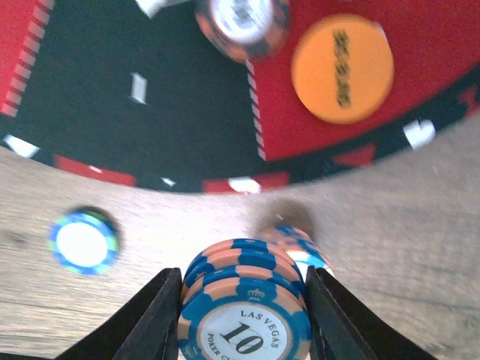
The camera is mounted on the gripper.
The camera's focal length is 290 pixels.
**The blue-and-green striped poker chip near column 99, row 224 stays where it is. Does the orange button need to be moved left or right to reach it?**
Left

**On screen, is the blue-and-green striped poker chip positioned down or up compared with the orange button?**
Down

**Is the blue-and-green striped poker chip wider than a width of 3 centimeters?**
Yep

